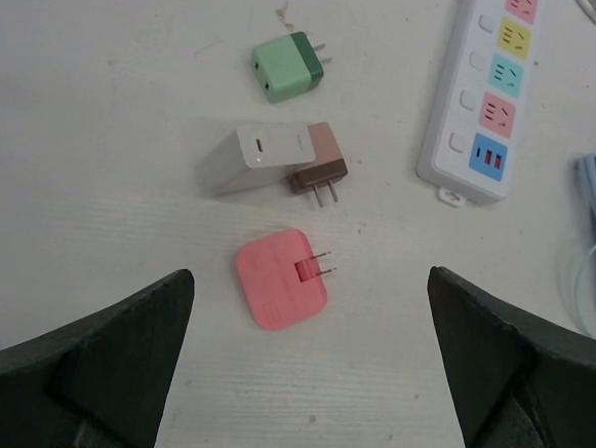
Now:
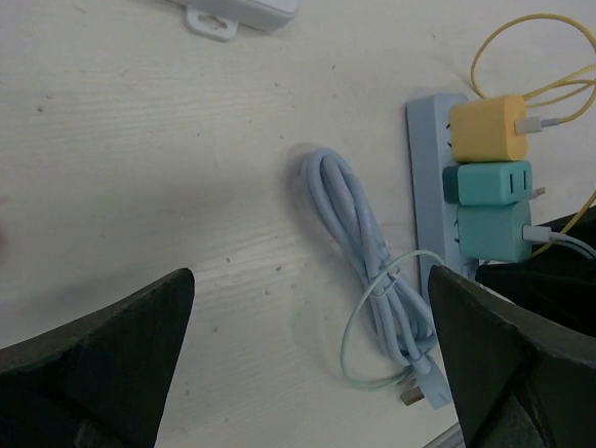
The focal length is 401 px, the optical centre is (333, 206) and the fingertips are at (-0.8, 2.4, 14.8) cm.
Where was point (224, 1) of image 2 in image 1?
[465, 187]
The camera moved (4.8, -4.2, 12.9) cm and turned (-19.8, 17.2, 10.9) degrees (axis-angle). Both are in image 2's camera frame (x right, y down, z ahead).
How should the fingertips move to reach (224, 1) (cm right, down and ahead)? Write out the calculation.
Same point in image 1: (465, 187)
Lens distortion: small
Corrected for the turn = (465, 187) rotated by (19.8, -17.2, -10.9) degrees = (326, 30)
Shift in x = 326 - 224 = 102 px
Pixels from centre = 326 - 333 = -7 px
Depth = (focal length · move right - pixels from centre · move ahead) / shift = (401 · 4.8 - (-7) · 12.9) / 102 = (1924.8 - (-90.3)) / 102 = 2015.1 / 102 = 19.8 cm
Right of the camera ≈ -5.5 cm
Down from the camera ≈ -10.3 cm
From the fingertips = (right, down, depth) - fingertips = (-5.5, -10.3, 19.8) - (-0.8, 2.4, 14.8) = (-4.7, -12.7, 5.0) cm
Is that point where the fingertips would close? no
